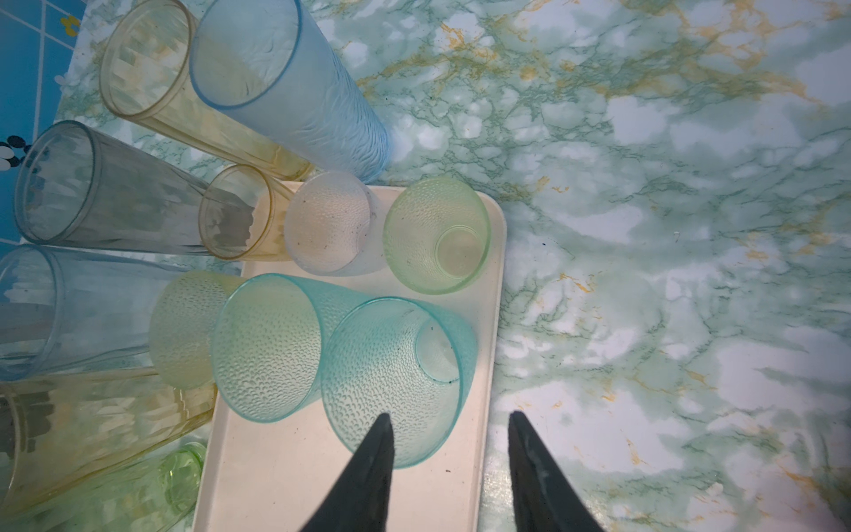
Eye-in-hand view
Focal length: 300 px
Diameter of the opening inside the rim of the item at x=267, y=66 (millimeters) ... 77mm
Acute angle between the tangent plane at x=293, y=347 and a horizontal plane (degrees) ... 2°
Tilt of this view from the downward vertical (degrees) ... 19°
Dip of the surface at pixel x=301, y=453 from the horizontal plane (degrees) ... 1°
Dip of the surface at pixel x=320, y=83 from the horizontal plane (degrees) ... 86°
